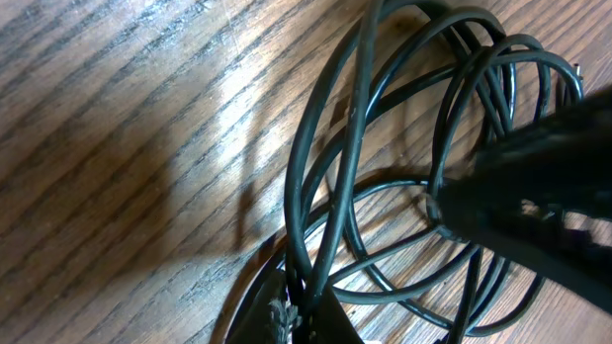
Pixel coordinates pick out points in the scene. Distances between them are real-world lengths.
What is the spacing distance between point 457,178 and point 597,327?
25.6cm

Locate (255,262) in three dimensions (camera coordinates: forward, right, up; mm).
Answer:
(112, -18, -32)

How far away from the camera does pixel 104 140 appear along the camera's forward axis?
84 millimetres

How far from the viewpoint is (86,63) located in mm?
79

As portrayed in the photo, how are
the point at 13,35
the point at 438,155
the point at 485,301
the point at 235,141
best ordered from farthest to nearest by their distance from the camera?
the point at 485,301, the point at 438,155, the point at 235,141, the point at 13,35

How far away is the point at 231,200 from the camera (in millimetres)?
103

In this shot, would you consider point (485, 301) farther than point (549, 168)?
Yes

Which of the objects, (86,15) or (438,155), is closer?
(86,15)

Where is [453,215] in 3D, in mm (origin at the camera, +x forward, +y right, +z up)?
(106, 48, -15)

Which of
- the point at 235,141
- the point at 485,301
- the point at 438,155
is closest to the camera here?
the point at 235,141

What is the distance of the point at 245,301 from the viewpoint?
0.113 meters

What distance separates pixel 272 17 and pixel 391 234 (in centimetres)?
9.8

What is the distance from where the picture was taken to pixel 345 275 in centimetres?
12.6

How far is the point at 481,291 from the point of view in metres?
0.166

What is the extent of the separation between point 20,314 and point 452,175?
163 mm

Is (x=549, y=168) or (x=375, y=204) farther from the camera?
(x=375, y=204)

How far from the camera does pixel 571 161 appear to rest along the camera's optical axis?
7.2 centimetres

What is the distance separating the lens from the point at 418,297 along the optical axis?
15.7 centimetres

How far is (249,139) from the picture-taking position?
10.2 centimetres

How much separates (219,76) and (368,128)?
0.058m

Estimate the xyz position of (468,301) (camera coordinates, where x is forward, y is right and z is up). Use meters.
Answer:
(0.161, 0.082, -0.066)

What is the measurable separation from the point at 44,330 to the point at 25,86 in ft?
0.214
